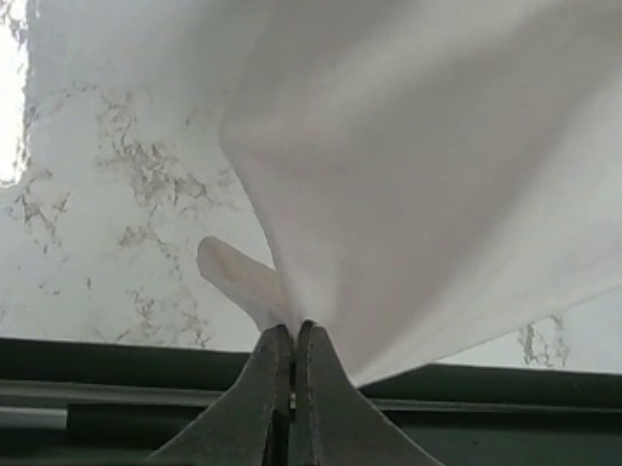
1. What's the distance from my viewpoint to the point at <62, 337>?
Approximately 27.2 cm.
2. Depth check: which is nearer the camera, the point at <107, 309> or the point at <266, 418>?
The point at <266, 418>.
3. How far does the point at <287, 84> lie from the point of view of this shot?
Approximately 23.3 cm.
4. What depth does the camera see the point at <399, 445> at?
Approximately 8.4 cm.
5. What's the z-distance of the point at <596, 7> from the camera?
Approximately 25.8 cm.
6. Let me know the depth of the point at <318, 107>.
Approximately 23.8 cm.
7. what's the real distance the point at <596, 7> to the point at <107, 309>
Approximately 22.1 cm.
